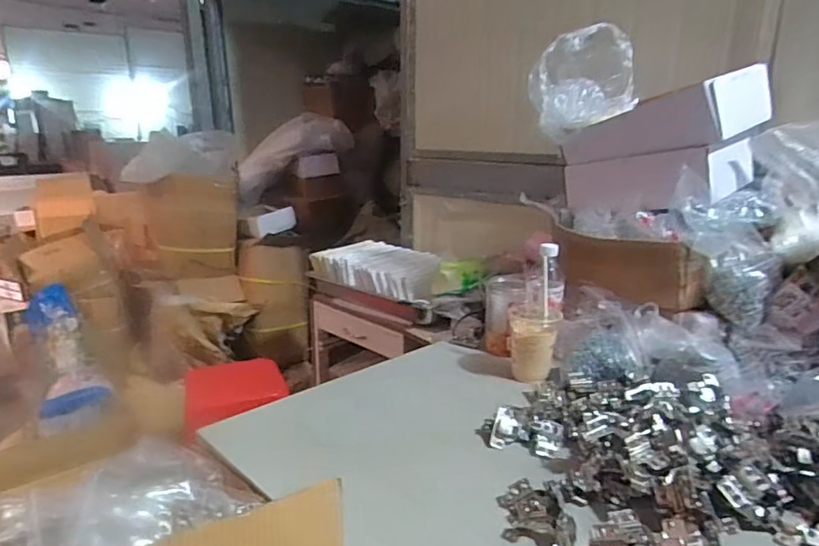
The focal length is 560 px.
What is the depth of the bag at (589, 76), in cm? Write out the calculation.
Endpoints: (529, 99), (633, 50)
Real size ~ 23.5 cm
Size in pixels = sqrt((633 - 529)**2 + (99 - 50)**2) = 115 px
Distance from the camera = focal length * real size / size in pixels = 560 * 23.5 / 115 = 114.4 cm
